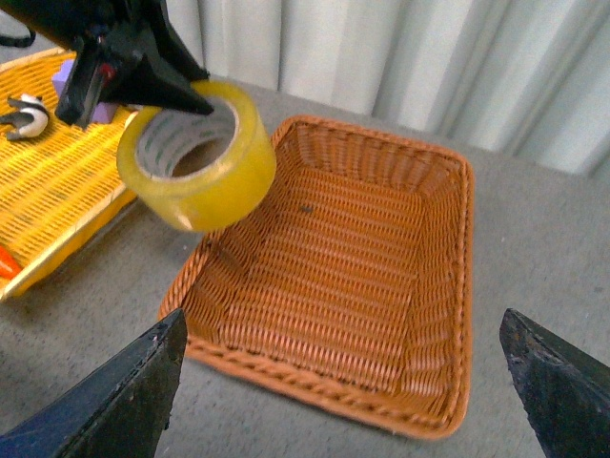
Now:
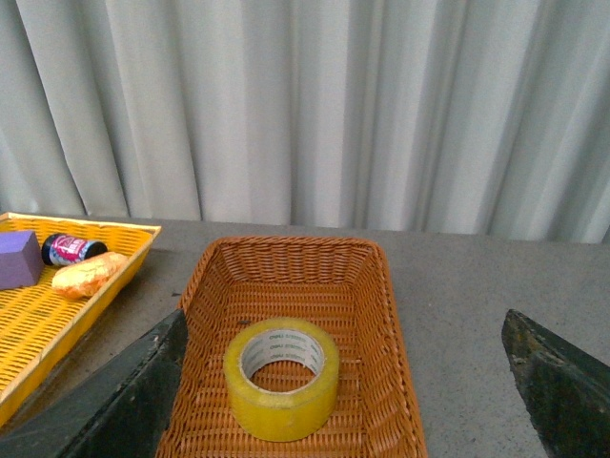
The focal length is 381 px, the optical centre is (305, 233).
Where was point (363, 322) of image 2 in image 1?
[429, 239]
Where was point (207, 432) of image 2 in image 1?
[254, 306]
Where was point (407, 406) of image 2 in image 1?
[460, 338]
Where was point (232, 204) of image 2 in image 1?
[313, 80]
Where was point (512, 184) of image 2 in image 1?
out of view
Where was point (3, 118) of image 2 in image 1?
out of view
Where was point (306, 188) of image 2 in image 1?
[400, 78]
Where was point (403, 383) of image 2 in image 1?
[462, 314]
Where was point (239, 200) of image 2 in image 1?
[323, 77]
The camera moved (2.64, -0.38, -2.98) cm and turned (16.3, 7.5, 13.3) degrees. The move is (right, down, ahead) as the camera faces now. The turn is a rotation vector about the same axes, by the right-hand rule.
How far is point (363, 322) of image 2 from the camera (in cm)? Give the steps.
Match in image 1: (429, 239)
Lens distortion: small
Corrected for the turn = (429, 239) rotated by (-16.3, -7.5, -13.3) degrees = (390, 324)
Parallax in x = 390 - 363 = 27 px
Pixels from centre = 390 - 305 = 85 px
Depth = (focal length * move right - pixels from centre * move ahead) / parallax = (381 * 2.64 - 85 * (-2.98)) / 27 = (1005.84 - (-253.3)) / 27 = 1259.14 / 27 = 46.6 cm
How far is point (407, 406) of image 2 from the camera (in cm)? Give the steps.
Match in image 1: (460, 338)
Lens distortion: small
Corrected for the turn = (460, 338) rotated by (-16.3, -7.5, -13.3) degrees = (452, 421)
Parallax in x = 452 - 407 = 45 px
Pixels from centre = 452 - 305 = 147 px
Depth = (focal length * move right - pixels from centre * move ahead) / parallax = (381 * 2.64 - 147 * (-2.98)) / 45 = (1005.84 - (-438.06)) / 45 = 1443.9 / 45 = 32.1 cm
